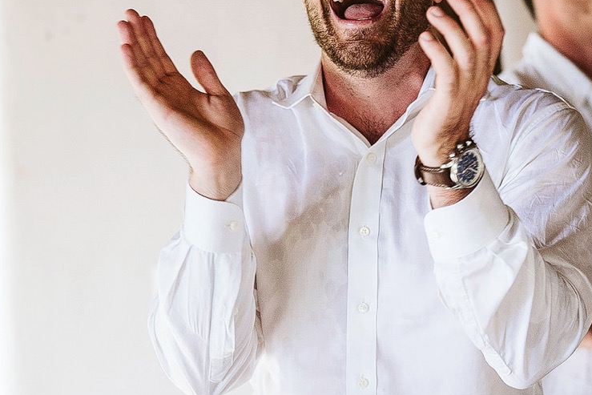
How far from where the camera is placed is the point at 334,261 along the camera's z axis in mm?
1598

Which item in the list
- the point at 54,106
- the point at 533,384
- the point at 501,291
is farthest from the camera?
the point at 54,106

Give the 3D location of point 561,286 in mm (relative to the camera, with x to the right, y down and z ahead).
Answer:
(356, 120, 1363)

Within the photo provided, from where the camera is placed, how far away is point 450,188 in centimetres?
131

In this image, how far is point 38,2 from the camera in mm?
2308

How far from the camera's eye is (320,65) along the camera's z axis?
5.71 feet

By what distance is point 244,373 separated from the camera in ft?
5.27

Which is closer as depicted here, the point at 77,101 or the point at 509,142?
the point at 509,142

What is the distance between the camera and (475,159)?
1.31 m

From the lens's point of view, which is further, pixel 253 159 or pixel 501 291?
pixel 253 159

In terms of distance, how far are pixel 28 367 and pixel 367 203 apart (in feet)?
3.57

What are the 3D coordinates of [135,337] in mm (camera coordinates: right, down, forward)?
(-357, 314, 2363)

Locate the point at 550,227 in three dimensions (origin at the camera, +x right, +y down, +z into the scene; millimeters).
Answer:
(365, 43, 1454)

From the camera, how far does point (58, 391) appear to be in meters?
2.35

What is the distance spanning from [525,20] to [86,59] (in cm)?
105

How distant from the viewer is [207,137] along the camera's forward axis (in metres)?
1.45

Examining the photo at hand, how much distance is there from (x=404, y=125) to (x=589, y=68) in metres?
0.94

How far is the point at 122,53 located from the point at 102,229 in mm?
942

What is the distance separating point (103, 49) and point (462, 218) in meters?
1.26

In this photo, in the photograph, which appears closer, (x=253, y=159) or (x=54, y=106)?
(x=253, y=159)

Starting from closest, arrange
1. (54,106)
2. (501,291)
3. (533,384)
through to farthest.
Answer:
(501,291) → (533,384) → (54,106)

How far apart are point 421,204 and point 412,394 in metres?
0.29

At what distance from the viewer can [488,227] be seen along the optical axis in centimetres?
130
